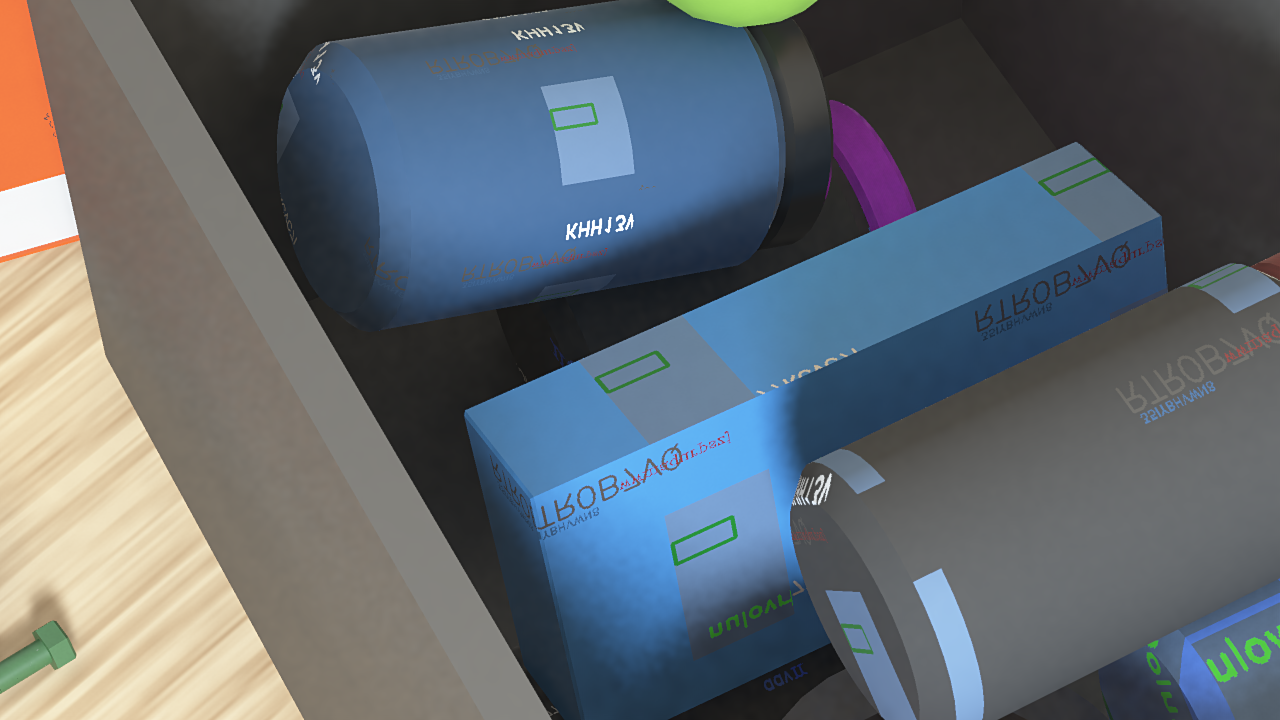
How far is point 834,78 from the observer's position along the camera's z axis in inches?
46.99

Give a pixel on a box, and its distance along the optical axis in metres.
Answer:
(753, 392), 0.935 metres

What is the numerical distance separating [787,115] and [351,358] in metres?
0.18

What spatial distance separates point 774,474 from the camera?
0.95 meters

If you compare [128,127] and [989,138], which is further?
[989,138]

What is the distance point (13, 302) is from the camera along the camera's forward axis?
3.783ft

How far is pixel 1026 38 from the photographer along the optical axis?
1.16 m

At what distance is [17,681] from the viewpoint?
1076 mm

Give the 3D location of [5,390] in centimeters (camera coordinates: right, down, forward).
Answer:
(-18.7, 0.9, 113.6)

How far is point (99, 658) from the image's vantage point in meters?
1.09

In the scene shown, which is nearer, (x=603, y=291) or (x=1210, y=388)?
(x=1210, y=388)

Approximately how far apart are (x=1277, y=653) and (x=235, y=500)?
0.938ft

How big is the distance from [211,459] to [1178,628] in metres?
0.28

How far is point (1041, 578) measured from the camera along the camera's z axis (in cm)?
85.8

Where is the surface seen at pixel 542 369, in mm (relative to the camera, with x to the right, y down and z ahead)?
(-28, 3, 1099)

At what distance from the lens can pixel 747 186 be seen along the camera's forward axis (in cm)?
101.5

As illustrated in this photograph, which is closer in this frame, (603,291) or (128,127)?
(128,127)

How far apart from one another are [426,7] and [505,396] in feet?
0.52
